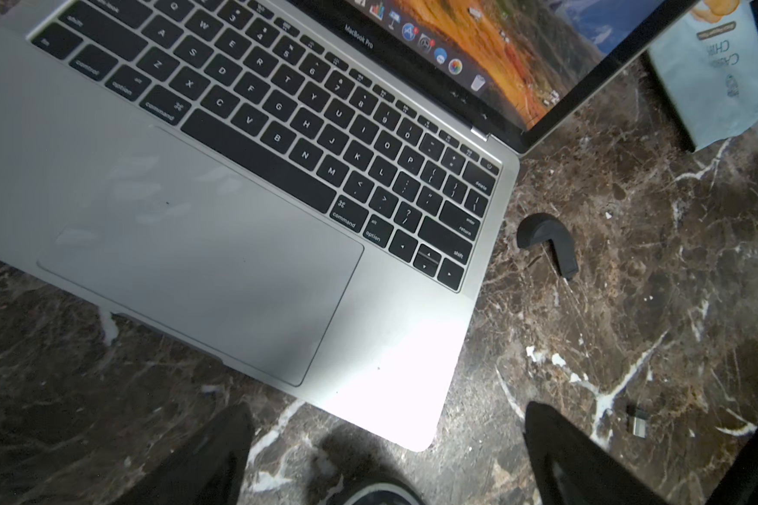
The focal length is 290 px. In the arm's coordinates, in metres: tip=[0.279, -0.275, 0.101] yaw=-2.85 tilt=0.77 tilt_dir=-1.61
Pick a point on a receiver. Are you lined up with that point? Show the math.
Receiver: pixel (636, 421)
Going straight down, the gripper lands at: (346, 378)
Offset right in the picture ≈ 0.227 m
Offset up in the picture ≈ -0.040 m
Picture right, in the arm's axes = (cos(yaw), sin(yaw)) = (cos(-2.85), sin(-2.85)) = (-0.958, -0.287)
Picture up, in the arm's axes = (-sin(yaw), cos(yaw)) = (0.287, -0.958)
Move = offset right · picture right + offset up · picture up = 0.227 · (-0.958, -0.287) + (-0.040) · (0.287, -0.958) = (-0.229, -0.027) m
Goal = tip + move = (0.279, -0.275) + (-0.229, -0.027) = (0.050, -0.302) m
Length of the move = √((-0.229)² + (-0.027)²) = 0.231 m
Lined up (within 0.02 m)? 0.231 ≥ 0.02, so no
